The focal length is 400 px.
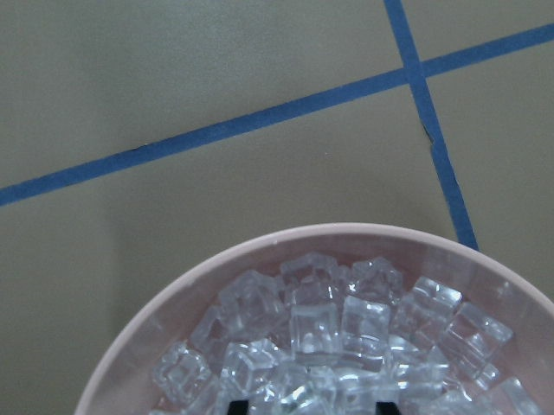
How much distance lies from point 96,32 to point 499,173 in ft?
0.832

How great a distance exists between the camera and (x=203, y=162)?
236 millimetres

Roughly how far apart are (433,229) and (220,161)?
131 millimetres

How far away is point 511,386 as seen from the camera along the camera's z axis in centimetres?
17.8

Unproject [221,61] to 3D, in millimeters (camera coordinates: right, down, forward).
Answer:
(-34, -86, 238)

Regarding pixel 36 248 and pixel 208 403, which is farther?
pixel 36 248

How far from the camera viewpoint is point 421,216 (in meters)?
0.234

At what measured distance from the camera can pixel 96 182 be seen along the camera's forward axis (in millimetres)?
236

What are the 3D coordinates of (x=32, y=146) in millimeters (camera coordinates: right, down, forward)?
(-146, -36, 237)

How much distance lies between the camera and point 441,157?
236 mm

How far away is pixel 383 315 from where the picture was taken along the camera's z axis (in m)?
0.179

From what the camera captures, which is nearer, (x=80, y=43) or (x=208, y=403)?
(x=208, y=403)

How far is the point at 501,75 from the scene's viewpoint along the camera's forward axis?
0.237 m

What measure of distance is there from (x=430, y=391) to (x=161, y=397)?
0.122 metres

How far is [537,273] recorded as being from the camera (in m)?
0.233

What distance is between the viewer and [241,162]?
0.236m

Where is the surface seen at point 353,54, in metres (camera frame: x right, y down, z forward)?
(0.045, -0.090, 0.238)

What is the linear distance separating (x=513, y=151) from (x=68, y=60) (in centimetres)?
27.0

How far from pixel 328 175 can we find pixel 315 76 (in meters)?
0.060

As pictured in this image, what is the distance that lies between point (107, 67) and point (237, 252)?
0.168m

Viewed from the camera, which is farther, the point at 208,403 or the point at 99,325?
the point at 99,325
